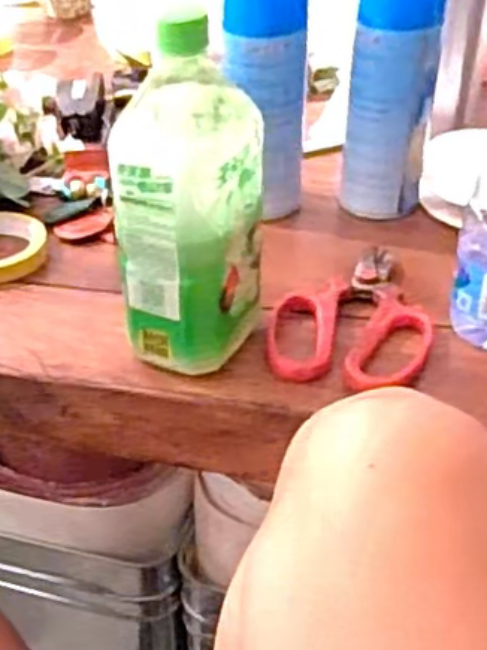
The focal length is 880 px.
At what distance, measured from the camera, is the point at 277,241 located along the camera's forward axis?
755 mm

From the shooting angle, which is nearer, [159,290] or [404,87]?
[159,290]

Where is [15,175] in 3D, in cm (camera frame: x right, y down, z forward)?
(-20.6, -13.4, 78.8)

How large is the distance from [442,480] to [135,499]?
1.585 ft

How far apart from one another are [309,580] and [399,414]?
0.311ft

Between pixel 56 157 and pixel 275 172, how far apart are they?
22.9 centimetres

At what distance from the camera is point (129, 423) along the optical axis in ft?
1.979

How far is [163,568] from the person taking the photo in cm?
90.1

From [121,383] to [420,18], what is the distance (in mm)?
339

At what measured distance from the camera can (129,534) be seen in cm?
87.0

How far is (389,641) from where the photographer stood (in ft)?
1.360

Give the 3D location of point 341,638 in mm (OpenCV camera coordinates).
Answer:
(47, 152, 418)

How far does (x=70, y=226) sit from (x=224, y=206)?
0.266m

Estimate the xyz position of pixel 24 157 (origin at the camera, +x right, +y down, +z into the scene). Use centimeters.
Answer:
(-20.7, -15.6, 82.5)

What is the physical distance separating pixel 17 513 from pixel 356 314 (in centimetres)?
41.6

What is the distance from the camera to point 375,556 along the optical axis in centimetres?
42.5

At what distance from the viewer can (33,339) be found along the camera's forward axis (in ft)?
2.066

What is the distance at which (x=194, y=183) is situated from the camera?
51.0 cm

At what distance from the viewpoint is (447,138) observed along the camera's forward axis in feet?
2.645
